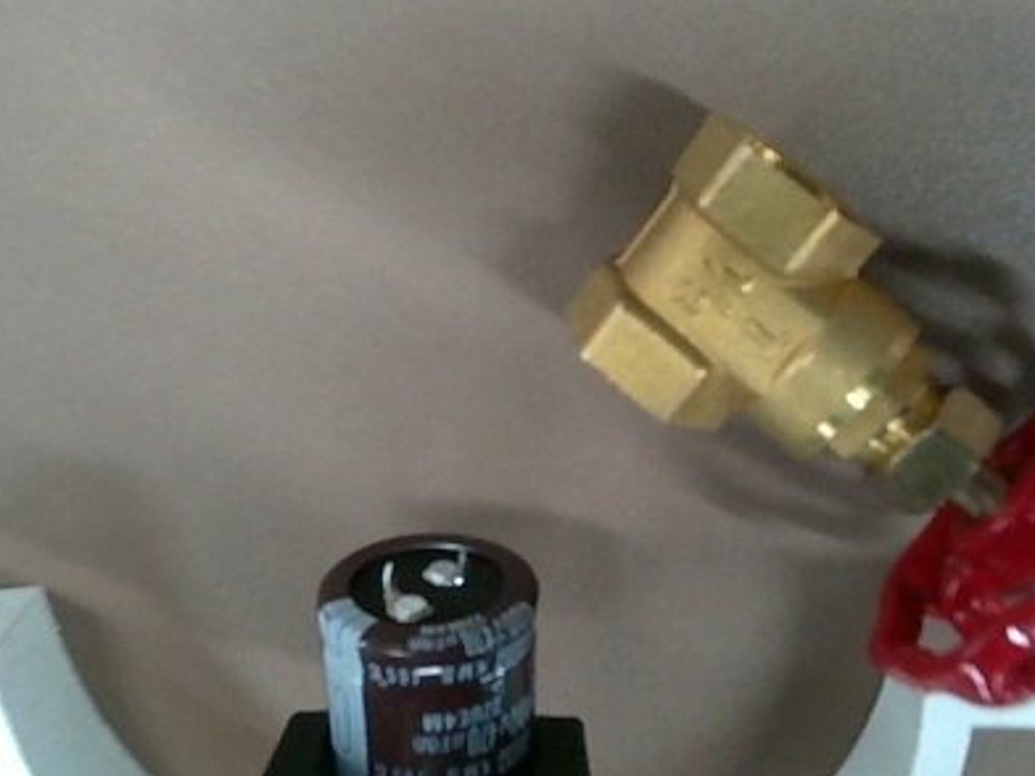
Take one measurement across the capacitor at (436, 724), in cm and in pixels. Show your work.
Real size ≈ 2.8 cm
Opposite edges: (331, 724), (534, 724)
Size in pixels = 534 - 331 = 203 px
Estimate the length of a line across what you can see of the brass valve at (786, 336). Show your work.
Real size ≈ 5.6 cm
Opposite edges: (640, 228), (1000, 495)
Size in pixels = sqrt((1000 - 640)^2 + (495 - 228)^2) = 448 px
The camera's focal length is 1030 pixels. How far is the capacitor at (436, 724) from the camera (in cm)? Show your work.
Depth = focal length * real size / size in pixels = 1030 * 2.8 / 203 = 14.2 cm
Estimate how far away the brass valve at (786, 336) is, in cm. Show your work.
Depth = focal length * real size / size in pixels = 1030 * 5.6 / 448 = 12.9 cm
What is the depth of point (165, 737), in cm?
20.0
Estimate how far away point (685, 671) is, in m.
0.178
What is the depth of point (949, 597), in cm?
12.4
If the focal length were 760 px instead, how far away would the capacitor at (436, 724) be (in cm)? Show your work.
Depth = focal length * real size / size in pixels = 760 * 2.8 / 203 = 10.5 cm
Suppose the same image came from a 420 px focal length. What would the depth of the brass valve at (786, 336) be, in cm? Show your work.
Depth = focal length * real size / size in pixels = 420 * 5.6 / 448 = 5.2 cm
